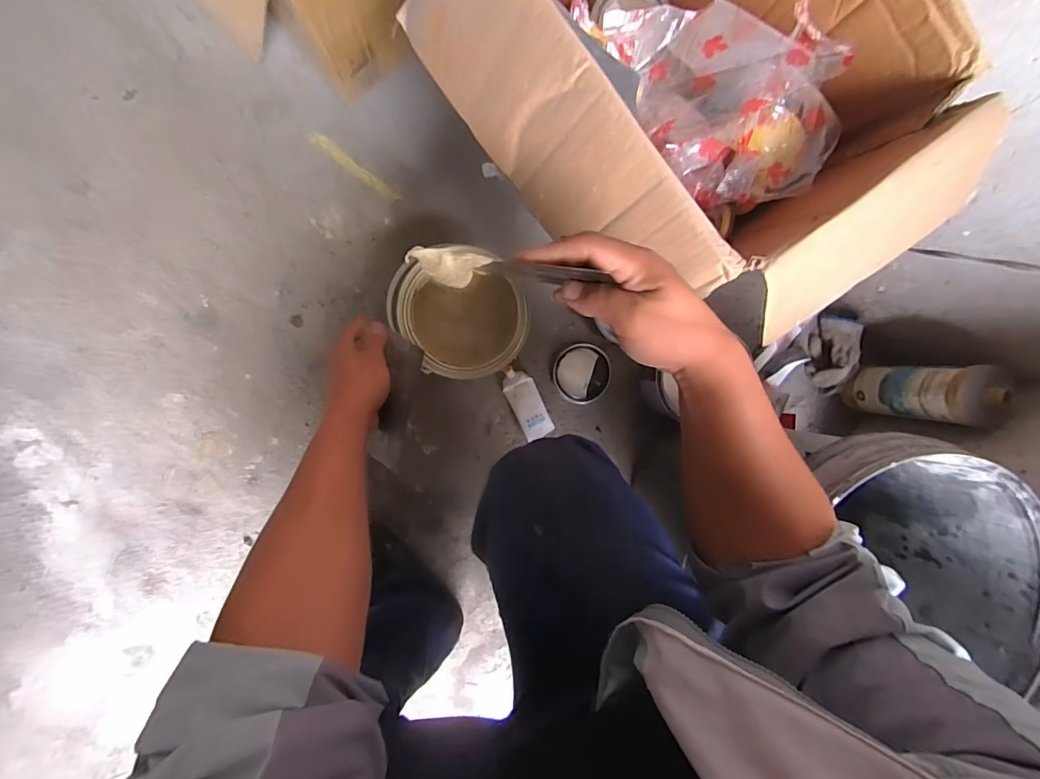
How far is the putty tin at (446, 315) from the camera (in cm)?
61.9
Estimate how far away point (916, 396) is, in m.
0.64
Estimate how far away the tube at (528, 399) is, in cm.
70.3
